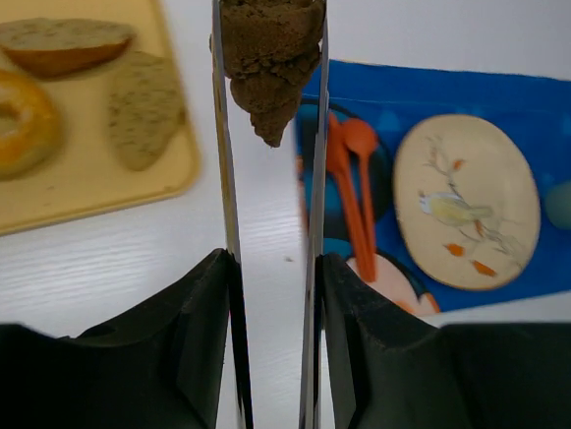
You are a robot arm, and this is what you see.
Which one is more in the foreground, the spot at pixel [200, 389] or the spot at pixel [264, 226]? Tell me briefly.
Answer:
Looks like the spot at pixel [200, 389].
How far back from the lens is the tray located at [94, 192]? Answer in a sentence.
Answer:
I'd say 334 millimetres.
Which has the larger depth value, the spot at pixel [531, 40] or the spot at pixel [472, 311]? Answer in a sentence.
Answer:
That would be the spot at pixel [531, 40].
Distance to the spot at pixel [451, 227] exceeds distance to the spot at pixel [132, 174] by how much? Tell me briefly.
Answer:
Roughly 84 millimetres farther from the camera.
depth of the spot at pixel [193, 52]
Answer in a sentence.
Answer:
I'd estimate 378 millimetres.
